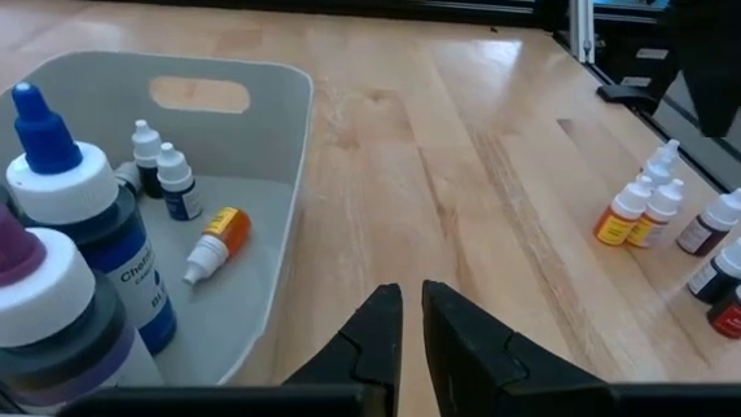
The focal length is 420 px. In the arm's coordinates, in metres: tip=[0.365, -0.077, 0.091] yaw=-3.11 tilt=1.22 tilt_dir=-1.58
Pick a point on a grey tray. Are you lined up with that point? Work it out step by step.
Grey tray: at (264, 86)
Where the gripper would land, going straight down: below the image
Error right in the image ~ -0.069 m
Error up in the image ~ 0.165 m
Image right, in the arm's axes = (cos(yaw), sin(yaw)) = (cos(-3.11), sin(-3.11)) = (-1.000, -0.032)
Image up, in the arm's axes = (-sin(yaw), cos(yaw)) = (0.032, -1.000)
Move = error right * image right + error up * image up = -0.069 * (-1.000, -0.032) + 0.165 * (0.032, -1.000) = (0.074, -0.163) m
Goal = tip + move = (0.365, -0.077) + (0.074, -0.163) = (0.439, -0.240) m
Distance to move = sqrt(0.074**2 + (-0.163)**2) = 0.179 m
Lined up (within 0.02 m)? 0.179 >= 0.02, so no
